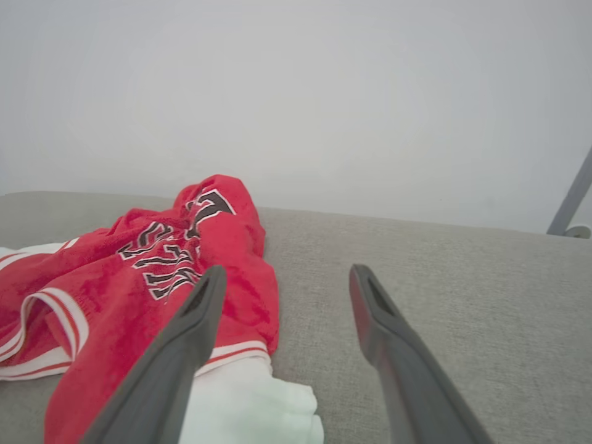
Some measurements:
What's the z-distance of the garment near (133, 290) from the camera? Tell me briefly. I'd estimate 24.4 centimeters.
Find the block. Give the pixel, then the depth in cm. This photo doesn't show any block.
